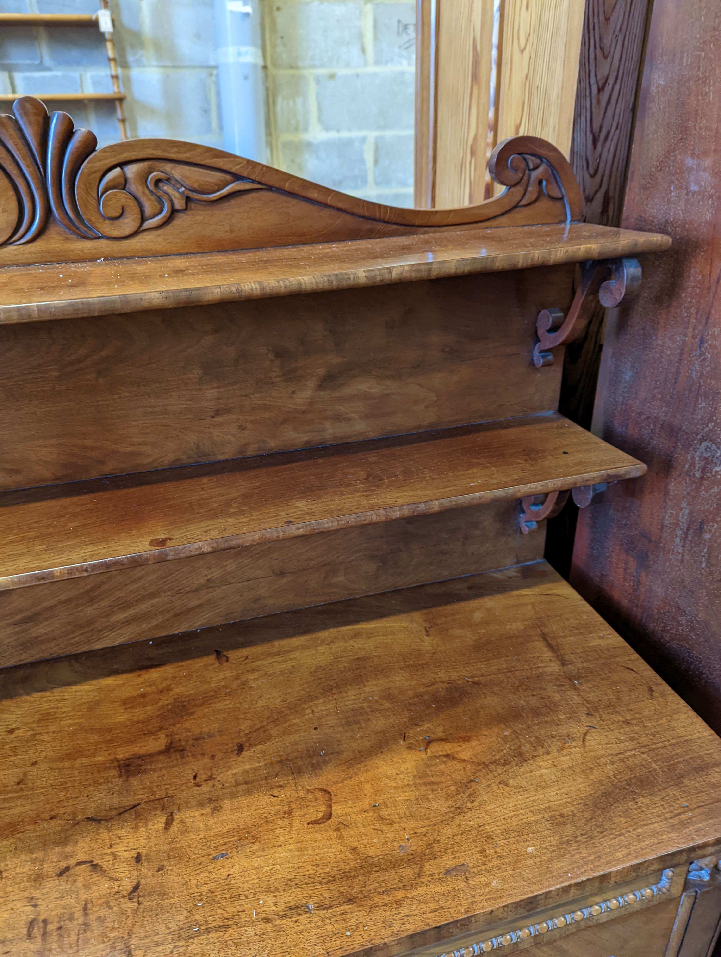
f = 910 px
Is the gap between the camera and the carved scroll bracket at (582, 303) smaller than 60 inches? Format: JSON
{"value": true}
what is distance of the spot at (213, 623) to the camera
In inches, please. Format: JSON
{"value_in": 41.6}
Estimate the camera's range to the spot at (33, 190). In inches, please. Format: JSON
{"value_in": 32.1}
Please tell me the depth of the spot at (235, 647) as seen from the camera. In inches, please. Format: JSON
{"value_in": 40.2}
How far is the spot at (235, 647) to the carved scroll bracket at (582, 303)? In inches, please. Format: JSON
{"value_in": 21.0}
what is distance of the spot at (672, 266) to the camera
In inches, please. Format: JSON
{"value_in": 36.7}
